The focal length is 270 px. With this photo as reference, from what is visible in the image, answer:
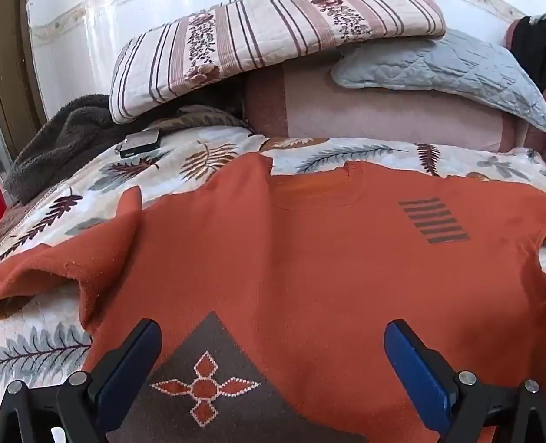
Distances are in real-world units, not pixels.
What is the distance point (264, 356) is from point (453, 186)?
0.372 metres

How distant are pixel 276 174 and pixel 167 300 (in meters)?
0.262

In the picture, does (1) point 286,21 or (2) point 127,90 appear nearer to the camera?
(1) point 286,21

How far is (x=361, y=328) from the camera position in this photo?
182 mm

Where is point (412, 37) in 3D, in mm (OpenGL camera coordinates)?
(295, 400, -415)

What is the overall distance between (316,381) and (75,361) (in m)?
0.199

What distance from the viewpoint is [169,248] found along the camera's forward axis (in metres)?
0.250

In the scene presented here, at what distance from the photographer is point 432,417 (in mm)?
56

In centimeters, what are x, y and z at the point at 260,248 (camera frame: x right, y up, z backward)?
(-1.1, -2.5, -24.0)

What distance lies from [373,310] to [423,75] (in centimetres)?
51.6

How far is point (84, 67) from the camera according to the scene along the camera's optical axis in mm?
735

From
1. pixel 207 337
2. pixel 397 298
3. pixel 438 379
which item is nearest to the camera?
pixel 438 379

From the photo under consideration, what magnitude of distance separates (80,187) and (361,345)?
51.3 cm

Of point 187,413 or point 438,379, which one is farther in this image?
point 187,413

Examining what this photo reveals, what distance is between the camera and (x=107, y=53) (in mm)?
781

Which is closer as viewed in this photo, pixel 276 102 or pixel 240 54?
pixel 240 54

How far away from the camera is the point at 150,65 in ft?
1.422

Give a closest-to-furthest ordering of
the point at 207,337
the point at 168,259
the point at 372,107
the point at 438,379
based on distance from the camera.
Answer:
the point at 438,379 < the point at 207,337 < the point at 168,259 < the point at 372,107

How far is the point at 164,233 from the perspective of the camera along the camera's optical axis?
0.882 ft

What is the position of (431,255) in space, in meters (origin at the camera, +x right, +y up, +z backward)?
(0.165, -0.033, -0.241)

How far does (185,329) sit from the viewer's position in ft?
0.587

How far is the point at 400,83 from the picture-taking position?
1.539 feet

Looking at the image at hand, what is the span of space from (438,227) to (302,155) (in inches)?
10.48
